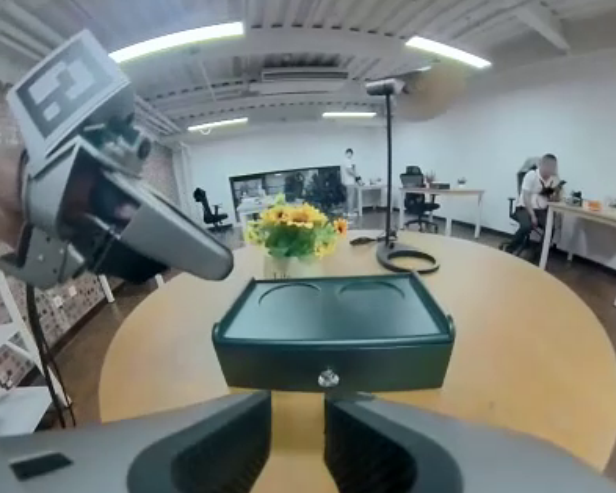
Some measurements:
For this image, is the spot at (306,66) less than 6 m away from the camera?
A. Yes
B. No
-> A
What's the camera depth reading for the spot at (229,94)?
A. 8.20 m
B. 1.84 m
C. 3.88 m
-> C
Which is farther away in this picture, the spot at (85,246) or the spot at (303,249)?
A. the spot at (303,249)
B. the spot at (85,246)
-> A
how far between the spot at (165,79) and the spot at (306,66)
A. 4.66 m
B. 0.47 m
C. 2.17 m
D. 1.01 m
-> C
